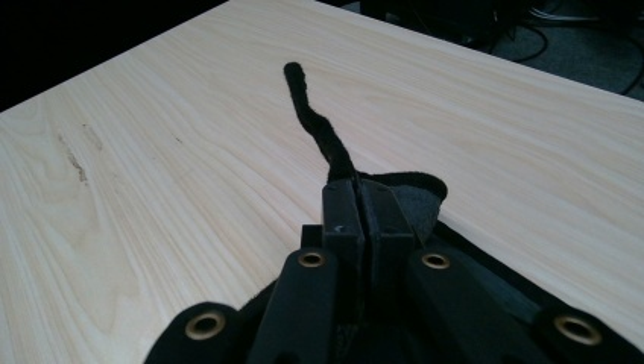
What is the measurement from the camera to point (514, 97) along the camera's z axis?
0.264 meters

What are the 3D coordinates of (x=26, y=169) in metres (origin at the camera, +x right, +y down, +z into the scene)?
(-0.272, -0.013, 0.303)

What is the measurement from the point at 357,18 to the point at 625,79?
1.447 meters

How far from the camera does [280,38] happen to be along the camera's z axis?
1.261 feet

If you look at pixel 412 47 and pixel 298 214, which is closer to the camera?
pixel 298 214

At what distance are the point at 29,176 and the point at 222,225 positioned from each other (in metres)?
0.209

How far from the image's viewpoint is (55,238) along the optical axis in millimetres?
244

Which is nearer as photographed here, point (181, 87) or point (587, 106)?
point (587, 106)

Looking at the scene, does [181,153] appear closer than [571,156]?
No

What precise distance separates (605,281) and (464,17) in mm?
1485

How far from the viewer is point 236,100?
1.046ft

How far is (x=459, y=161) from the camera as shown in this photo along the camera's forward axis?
232 mm

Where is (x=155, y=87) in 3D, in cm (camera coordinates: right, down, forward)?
(-18.0, -10.5, 35.8)

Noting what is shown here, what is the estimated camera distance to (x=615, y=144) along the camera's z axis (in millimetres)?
221

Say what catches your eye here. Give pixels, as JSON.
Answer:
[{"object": "fabric", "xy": [418, 200]}]

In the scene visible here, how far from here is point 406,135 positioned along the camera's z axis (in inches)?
10.07

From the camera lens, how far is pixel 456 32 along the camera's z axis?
4.705 feet

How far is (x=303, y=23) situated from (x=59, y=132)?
0.291 meters
